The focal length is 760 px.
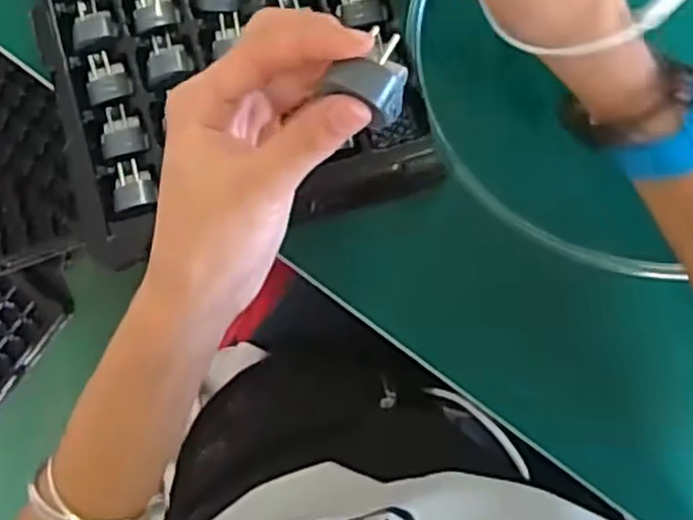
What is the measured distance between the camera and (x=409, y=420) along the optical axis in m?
0.462

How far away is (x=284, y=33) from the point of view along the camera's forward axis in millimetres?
259

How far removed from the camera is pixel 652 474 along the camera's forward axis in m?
0.430

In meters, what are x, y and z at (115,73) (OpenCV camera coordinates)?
(-0.132, -0.106, 0.406)

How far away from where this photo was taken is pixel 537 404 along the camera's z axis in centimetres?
45.6

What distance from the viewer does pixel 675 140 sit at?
0.336m

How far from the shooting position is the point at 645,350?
427mm

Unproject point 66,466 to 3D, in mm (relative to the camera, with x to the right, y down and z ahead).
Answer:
(-123, 86, 337)

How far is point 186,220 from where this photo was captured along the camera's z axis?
0.279 m

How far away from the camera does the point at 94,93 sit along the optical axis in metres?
0.403

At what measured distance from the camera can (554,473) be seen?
17.58 inches
